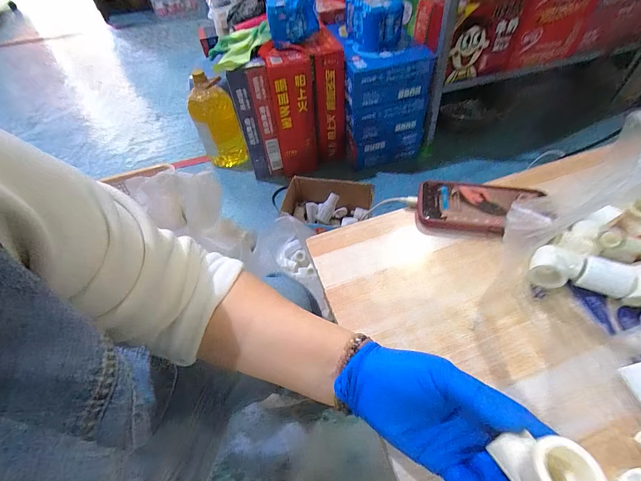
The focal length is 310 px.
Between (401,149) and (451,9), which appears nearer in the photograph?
(451,9)

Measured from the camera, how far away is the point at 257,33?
3.243ft

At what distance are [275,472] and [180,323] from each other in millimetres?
531

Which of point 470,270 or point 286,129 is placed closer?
point 470,270

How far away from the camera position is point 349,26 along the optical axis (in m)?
0.990

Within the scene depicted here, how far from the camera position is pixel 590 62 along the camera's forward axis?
1134mm

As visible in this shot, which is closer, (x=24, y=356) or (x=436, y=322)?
(x=24, y=356)

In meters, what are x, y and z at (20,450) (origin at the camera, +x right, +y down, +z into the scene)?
(-0.135, 0.095, 0.140)

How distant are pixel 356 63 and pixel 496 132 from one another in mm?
596

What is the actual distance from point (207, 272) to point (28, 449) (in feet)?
0.586

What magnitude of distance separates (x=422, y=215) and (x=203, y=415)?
0.346 meters

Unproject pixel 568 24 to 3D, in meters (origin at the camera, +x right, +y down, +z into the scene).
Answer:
(0.768, -0.666, 0.960)

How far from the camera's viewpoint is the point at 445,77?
1001mm

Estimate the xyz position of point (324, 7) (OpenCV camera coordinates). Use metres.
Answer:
(0.016, -0.833, 1.113)

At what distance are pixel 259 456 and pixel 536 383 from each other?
0.598 metres

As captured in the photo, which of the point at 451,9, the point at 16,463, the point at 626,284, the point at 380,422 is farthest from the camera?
the point at 451,9

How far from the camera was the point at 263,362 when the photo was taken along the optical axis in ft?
0.925

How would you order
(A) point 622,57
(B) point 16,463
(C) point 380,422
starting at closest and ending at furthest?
1. (B) point 16,463
2. (C) point 380,422
3. (A) point 622,57

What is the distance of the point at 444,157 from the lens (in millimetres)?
1244

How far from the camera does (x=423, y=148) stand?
3.968ft

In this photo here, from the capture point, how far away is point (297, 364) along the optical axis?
0.272m

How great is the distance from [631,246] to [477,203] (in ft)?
0.511

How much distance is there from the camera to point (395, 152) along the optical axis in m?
1.213
